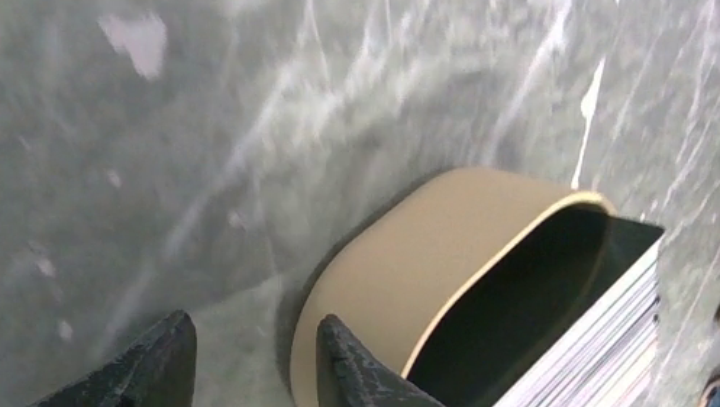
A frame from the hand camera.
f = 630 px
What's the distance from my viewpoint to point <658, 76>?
27.7 cm.
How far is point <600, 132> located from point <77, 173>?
20.4 cm.
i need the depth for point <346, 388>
9.6 cm.
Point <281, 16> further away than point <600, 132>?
No.
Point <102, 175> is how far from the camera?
12.3 cm.
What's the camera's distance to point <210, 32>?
13.1 cm.
